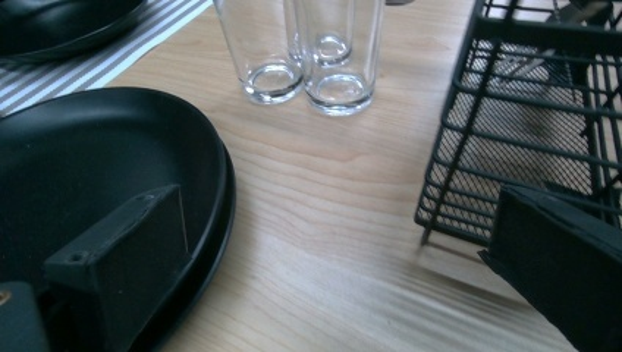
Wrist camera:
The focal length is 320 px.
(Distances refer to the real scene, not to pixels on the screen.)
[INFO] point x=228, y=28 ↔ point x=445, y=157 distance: 17.8 cm.
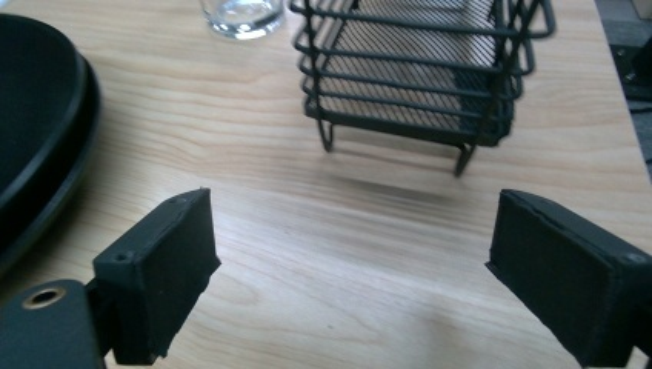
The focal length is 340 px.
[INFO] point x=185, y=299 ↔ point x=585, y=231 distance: 8.9 cm.
